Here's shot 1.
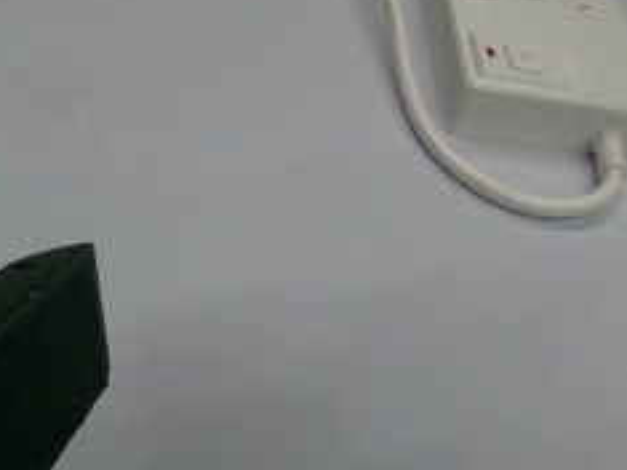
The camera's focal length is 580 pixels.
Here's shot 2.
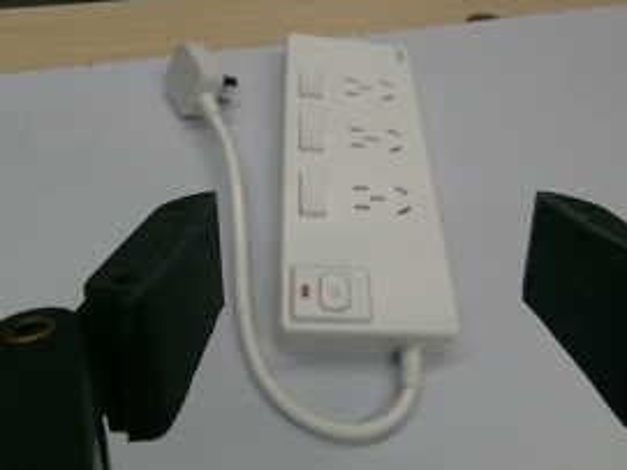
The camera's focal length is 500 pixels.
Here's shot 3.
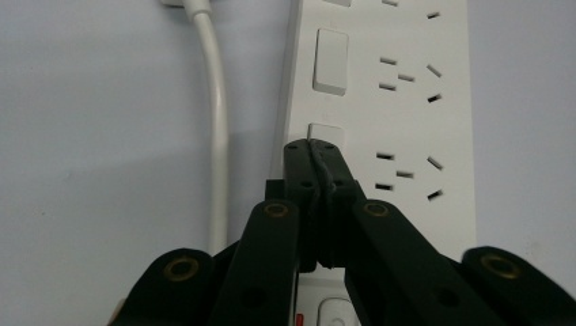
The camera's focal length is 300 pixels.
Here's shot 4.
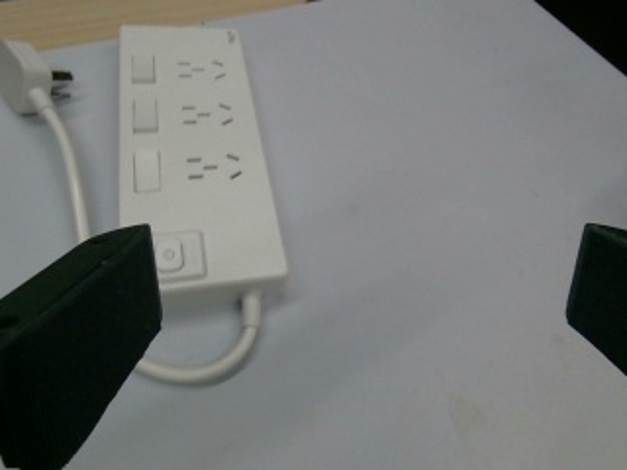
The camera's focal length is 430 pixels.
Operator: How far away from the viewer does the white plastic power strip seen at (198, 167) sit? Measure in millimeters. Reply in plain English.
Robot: The white plastic power strip seen at (198, 167) lies at roughly 255mm from the camera.
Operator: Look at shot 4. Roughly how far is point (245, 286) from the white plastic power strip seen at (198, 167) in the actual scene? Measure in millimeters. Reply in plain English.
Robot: The direct distance between point (245, 286) and the white plastic power strip seen at (198, 167) works out to 80mm.
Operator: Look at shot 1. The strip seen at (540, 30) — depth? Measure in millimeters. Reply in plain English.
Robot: The estimated depth of the strip seen at (540, 30) from the camera is 242mm.
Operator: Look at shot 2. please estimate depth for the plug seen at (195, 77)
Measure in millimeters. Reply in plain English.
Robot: The camera is separated from the plug seen at (195, 77) by 294mm.
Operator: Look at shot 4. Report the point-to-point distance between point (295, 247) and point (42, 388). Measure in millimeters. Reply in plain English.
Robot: The Euclidean distance from point (295, 247) to point (42, 388) measures 202mm.
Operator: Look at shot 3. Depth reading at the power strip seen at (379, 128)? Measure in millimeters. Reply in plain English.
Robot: The distance from the camera to the power strip seen at (379, 128) is 122mm.
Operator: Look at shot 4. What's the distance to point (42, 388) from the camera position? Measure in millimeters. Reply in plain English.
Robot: The range from the camera to point (42, 388) is 60mm.
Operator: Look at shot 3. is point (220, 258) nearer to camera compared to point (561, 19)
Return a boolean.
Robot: True
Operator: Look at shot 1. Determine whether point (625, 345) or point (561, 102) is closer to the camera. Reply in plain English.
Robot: Looking at point (625, 345) and point (561, 102), what sits nearer the lens is point (625, 345).
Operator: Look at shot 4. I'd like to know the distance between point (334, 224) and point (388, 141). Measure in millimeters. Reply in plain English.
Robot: The real-world distance between point (334, 224) and point (388, 141) is approximately 88mm.
